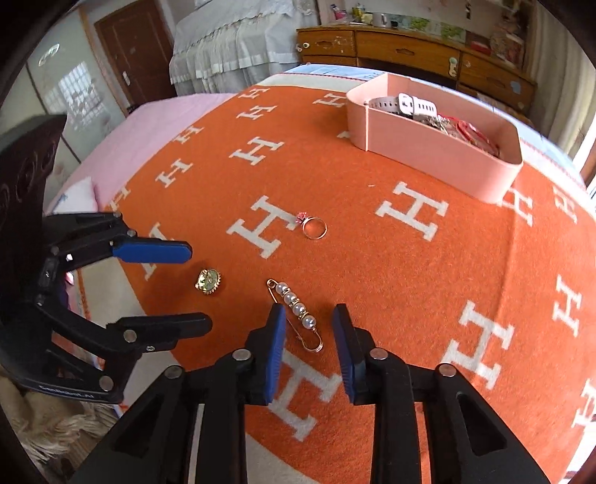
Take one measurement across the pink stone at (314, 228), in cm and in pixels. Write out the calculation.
True size ≈ 2.4 cm
Opposite edges: (296, 220), (326, 233)
Size in pixels = sqrt((326 - 296)^2 + (233 - 220)^2) = 33 px
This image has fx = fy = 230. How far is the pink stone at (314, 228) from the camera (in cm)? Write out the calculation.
Depth = focal length * true size / size in pixels = 230 * 2.4 / 33 = 16.7 cm
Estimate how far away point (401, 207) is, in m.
0.161
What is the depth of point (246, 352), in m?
0.079
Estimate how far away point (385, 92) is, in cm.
23.3
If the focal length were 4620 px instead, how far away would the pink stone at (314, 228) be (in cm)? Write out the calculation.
Depth = focal length * true size / size in pixels = 4620 * 2.4 / 33 = 336.0 cm
